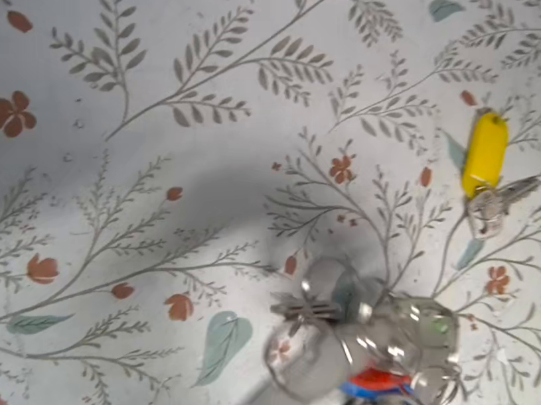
How far is the spot at x=0, y=305 from me, looking through this camera? (in centimetres) Leave out the unit.
Answer: 19.6
How far is the spot at x=88, y=241 from me, looking through this camera? (in centimetres) Leave out the unit.
Answer: 20.3
How far is the spot at x=445, y=360 from me, looking through this camera? (in centimetres) Leave out the unit.
Answer: 21.4
How far is the spot at x=182, y=182 from me, looking through this camera? (in centimetres) Leave out the unit.
Answer: 21.0
How far is the spot at x=189, y=307 from me, looking through this camera? (in centimetres) Leave out the unit.
Answer: 20.7
How far is the spot at x=503, y=65 from me, looking through this camera? (in centimetres) Leave out the unit.
Answer: 24.2
What's the as-the-crow-flies distance from the spot at x=0, y=305 to the spot at x=445, y=360? (in centimetres) Leave out the unit.
Answer: 19.8
